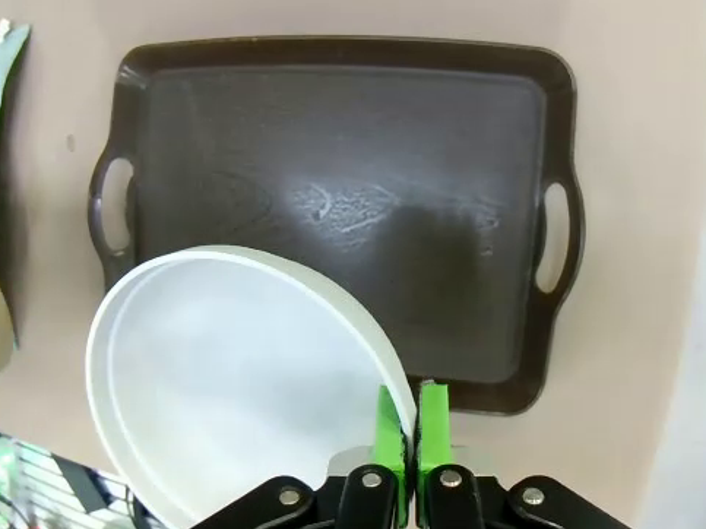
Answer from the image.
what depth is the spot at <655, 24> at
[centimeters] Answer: 34.6
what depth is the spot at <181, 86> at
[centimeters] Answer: 46.4
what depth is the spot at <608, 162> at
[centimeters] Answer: 37.5
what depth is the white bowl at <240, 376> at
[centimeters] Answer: 18.5
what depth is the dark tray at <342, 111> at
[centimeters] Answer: 42.7
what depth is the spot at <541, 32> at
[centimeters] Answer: 37.5
